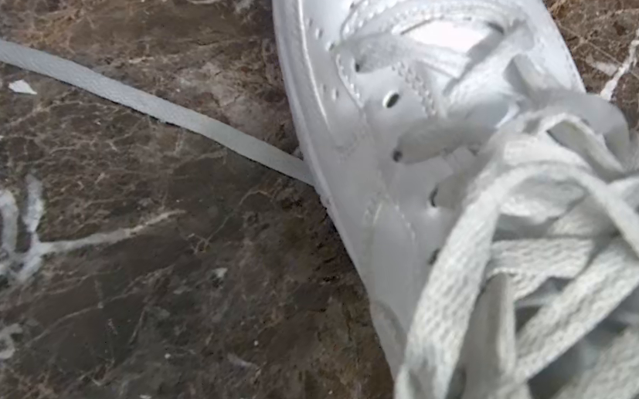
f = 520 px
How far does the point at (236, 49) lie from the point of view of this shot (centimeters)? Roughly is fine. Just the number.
24
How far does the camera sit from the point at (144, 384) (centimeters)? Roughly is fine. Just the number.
19
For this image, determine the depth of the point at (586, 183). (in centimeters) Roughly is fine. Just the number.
9
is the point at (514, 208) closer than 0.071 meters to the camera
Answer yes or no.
No
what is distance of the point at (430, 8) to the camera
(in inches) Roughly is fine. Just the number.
7
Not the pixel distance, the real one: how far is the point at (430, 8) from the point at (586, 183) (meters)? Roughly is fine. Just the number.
0.10
